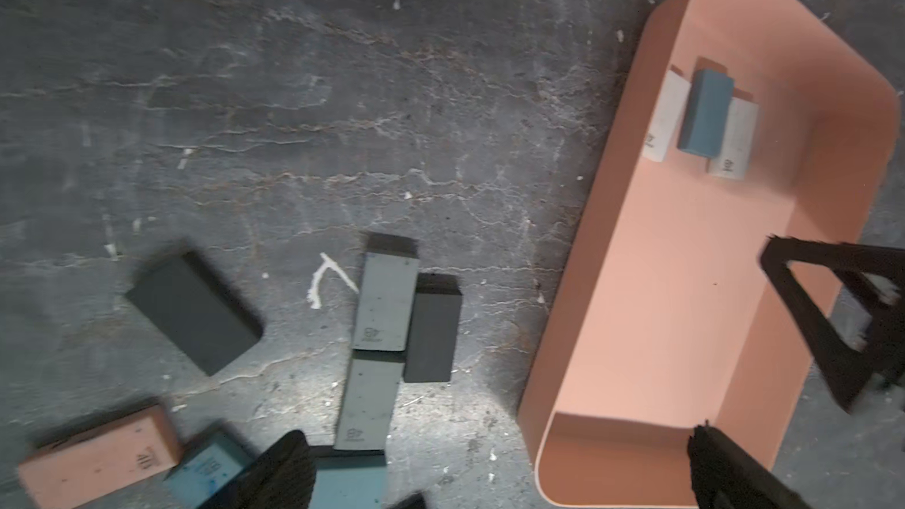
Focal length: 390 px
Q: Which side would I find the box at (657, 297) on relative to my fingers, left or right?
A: Right, I think.
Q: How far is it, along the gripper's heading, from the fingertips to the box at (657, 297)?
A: 143 mm from the fingertips.
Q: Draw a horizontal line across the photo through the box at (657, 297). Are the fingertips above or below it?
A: In the photo, the fingertips are below the box at (657, 297).
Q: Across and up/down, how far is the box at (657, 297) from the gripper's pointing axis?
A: Move the gripper 99 mm to the right and 55 mm down.
